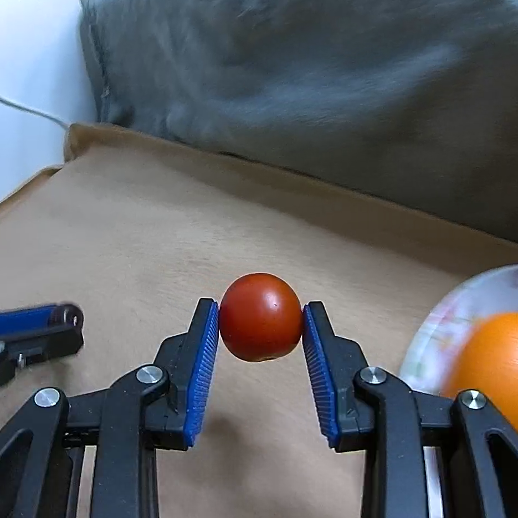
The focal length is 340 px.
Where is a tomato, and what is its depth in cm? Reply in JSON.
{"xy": [261, 315], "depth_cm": 11.0}
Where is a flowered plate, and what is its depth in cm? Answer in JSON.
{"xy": [482, 293], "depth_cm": 15.8}
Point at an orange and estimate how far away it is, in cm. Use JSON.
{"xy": [513, 358], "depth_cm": 9.9}
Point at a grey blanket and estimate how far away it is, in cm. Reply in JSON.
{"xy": [430, 72], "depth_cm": 15.3}
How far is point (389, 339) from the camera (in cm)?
17.7
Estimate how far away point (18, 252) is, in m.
0.280
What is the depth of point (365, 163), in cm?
21.3
